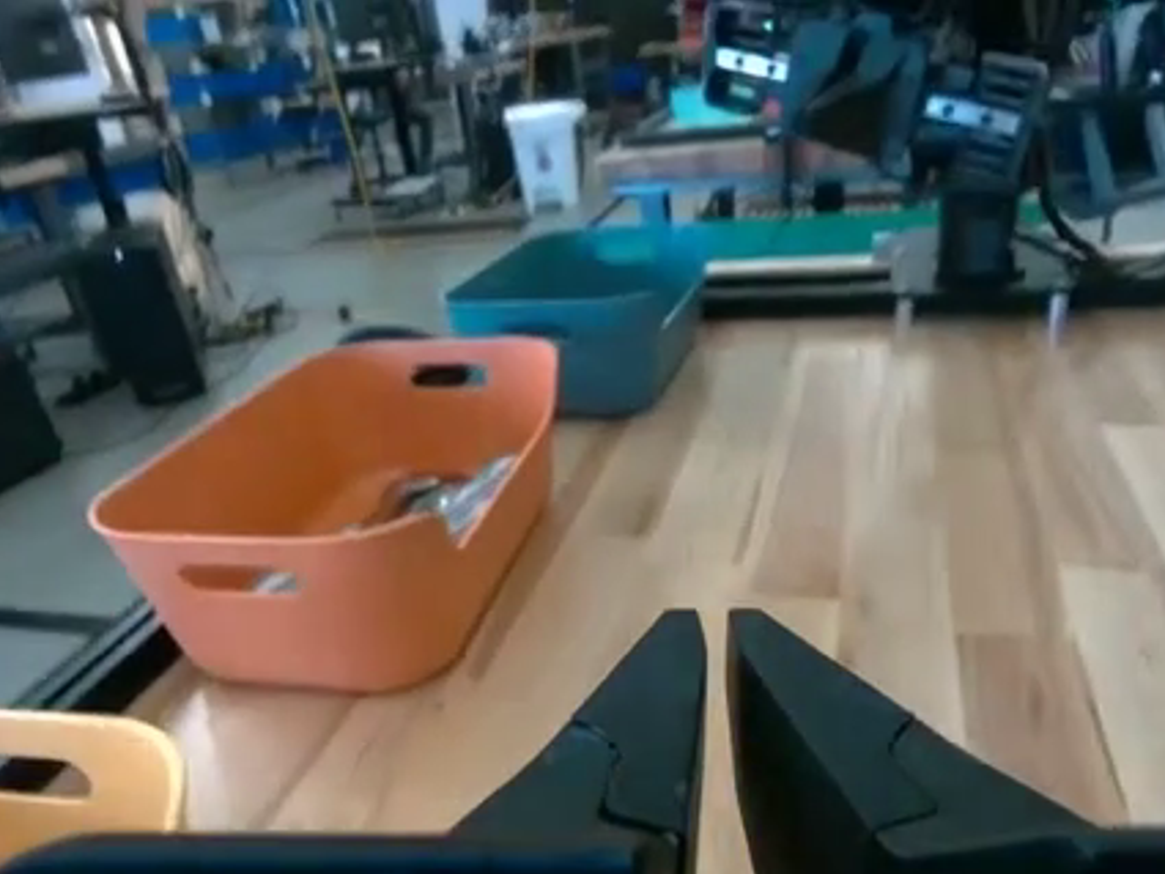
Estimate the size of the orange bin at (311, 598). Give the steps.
Physical span ≈ 20.6 cm
Edges: (179, 643), (555, 392)
Span in pixels = √((555 - 179)² + (643 - 392)²) = 452 px
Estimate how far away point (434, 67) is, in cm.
480.9
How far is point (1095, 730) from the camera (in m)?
0.291
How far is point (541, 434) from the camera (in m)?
0.427
